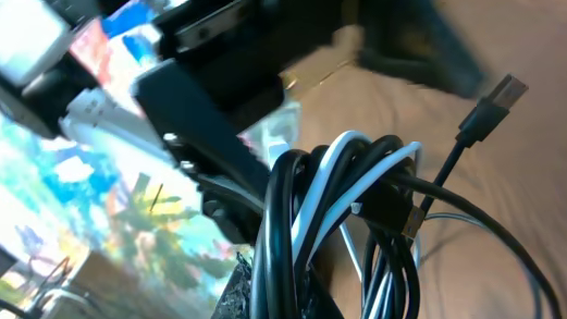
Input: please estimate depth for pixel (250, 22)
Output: 15.8 cm
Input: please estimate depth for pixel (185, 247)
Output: 138.7 cm
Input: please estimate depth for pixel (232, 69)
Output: 16.8 cm
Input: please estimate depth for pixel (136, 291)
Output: 155.4 cm
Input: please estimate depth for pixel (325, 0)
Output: 16.7 cm
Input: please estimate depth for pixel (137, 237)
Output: 136.7 cm
